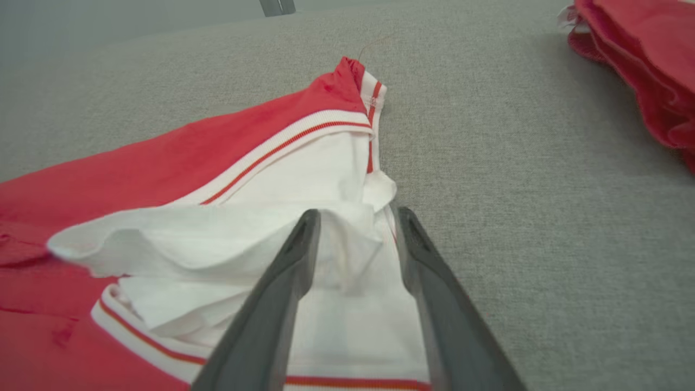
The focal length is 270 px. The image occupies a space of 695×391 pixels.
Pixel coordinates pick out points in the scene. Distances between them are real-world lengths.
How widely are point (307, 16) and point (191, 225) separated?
25.6 cm

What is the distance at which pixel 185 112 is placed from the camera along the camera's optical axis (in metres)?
0.205

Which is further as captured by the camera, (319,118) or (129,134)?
(129,134)

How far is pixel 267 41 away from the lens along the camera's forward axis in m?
0.257

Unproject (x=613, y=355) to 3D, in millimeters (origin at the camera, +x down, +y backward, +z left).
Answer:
(64, -101, -106)

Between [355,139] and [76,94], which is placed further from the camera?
[76,94]

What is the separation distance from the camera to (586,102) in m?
0.168

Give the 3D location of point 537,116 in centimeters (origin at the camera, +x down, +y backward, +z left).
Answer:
(-4.9, -16.6, -12.0)

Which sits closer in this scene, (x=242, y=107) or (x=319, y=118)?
(x=319, y=118)

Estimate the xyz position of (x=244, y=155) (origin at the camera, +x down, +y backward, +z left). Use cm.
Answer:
(-2.3, -15.7, 6.0)

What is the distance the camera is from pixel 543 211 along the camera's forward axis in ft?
0.437

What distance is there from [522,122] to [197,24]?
74.0 centimetres

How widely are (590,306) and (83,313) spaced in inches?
9.31

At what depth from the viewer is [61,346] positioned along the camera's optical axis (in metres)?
0.120

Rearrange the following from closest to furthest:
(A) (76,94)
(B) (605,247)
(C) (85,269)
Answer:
1. (B) (605,247)
2. (C) (85,269)
3. (A) (76,94)

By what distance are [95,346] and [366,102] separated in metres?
0.188

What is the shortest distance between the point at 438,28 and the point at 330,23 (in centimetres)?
10.4

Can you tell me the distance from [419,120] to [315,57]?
0.374 ft

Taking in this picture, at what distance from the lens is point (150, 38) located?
30.0 centimetres

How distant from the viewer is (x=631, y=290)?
0.364 ft

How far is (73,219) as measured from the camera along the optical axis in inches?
6.23

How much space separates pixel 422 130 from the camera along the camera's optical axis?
0.169 metres

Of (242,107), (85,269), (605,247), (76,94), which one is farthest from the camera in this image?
(76,94)
